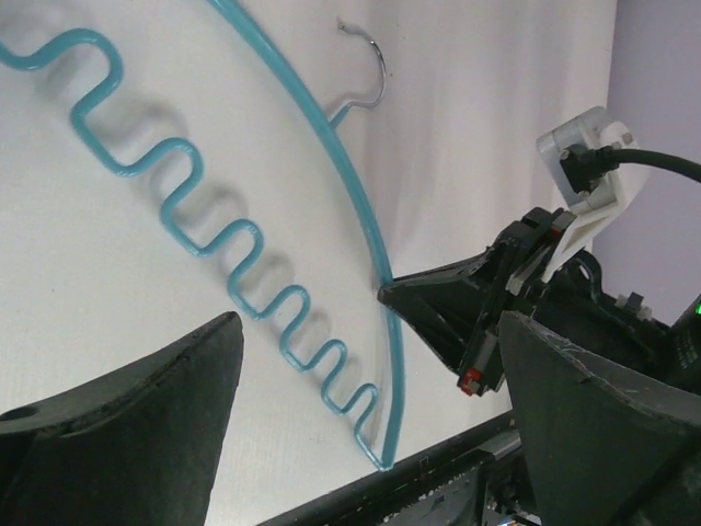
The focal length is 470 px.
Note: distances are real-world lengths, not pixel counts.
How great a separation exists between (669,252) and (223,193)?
0.75m

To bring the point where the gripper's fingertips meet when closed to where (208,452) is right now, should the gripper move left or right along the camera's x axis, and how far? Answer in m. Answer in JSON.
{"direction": "left", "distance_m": 0.042}

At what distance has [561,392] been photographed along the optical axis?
0.10m

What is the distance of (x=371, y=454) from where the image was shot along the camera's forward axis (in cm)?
34.5

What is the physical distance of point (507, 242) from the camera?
0.23 meters

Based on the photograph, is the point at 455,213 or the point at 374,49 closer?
the point at 374,49

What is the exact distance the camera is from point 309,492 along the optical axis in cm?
30.0

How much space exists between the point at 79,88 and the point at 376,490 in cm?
32.1

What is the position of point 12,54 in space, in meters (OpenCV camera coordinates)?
(-0.118, -0.073, 0.170)

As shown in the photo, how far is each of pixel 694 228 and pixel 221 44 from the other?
762 mm

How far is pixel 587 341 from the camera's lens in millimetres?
226

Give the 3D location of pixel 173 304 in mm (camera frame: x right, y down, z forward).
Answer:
(-81, 19, 222)

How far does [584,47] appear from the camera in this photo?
64.1 centimetres

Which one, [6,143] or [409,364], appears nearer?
[6,143]

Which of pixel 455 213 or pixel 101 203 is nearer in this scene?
pixel 101 203

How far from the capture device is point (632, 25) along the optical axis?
2.542ft

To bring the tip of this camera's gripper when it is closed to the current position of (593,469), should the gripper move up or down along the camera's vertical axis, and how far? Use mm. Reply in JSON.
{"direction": "down", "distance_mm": 20}

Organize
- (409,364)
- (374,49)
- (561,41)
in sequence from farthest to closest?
(561,41)
(409,364)
(374,49)

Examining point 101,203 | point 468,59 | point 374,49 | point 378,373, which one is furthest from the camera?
point 468,59

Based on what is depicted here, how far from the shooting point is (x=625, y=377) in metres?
0.09

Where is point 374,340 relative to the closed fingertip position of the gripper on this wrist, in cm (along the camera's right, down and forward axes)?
(1.1, 3.7, 18.7)

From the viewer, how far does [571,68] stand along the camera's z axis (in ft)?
1.99

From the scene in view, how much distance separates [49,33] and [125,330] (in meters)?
0.12

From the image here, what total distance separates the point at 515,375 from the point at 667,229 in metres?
0.75

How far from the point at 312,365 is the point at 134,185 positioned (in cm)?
14.6

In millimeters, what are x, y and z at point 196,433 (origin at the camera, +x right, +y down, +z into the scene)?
(-36, 40, 112)

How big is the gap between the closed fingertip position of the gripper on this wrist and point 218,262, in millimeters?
116
